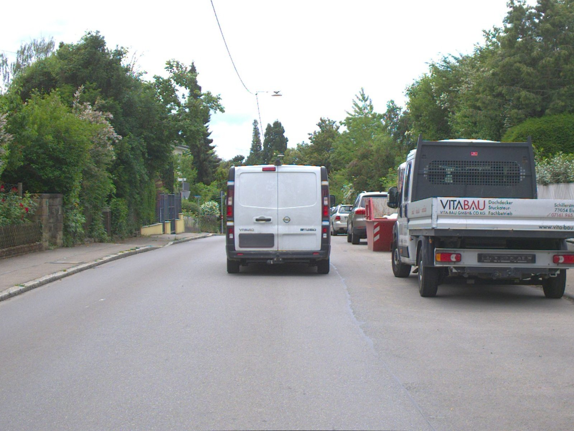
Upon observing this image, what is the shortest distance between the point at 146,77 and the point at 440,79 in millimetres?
11523

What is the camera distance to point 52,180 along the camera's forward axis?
32585mm

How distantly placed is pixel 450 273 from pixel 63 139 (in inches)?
691

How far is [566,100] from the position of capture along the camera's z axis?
105 ft

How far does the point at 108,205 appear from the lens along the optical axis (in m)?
38.2

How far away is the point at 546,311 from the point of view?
49.7ft

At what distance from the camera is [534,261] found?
53.2 ft

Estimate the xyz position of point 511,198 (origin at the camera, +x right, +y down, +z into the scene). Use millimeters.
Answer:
(2885, -215, 15816)

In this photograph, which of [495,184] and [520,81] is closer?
[495,184]

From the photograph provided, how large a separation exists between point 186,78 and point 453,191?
29140 mm

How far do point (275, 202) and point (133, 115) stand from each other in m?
23.9

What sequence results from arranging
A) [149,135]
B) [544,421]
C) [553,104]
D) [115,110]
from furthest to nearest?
1. [149,135]
2. [115,110]
3. [553,104]
4. [544,421]

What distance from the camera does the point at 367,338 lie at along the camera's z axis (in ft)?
39.9

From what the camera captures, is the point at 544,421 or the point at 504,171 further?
the point at 504,171

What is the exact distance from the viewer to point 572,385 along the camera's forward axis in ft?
30.7

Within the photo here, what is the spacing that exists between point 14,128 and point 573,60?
1542 cm

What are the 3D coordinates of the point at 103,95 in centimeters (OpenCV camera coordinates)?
(-646, -419, 4337)

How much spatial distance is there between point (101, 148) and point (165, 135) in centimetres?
1232

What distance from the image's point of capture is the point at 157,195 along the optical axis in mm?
52519

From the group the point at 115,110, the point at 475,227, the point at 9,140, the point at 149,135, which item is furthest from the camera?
the point at 149,135

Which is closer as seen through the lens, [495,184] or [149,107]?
[495,184]

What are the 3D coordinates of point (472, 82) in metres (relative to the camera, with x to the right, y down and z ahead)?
(5.72, -4.06, 37.83)

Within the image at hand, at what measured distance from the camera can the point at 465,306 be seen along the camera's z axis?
15.7 meters
